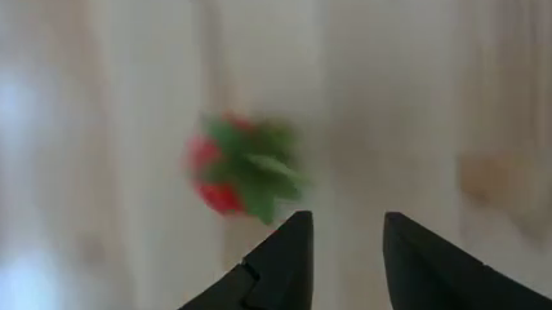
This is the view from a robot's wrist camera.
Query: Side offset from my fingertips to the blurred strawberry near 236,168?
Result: left 4.4 centimetres
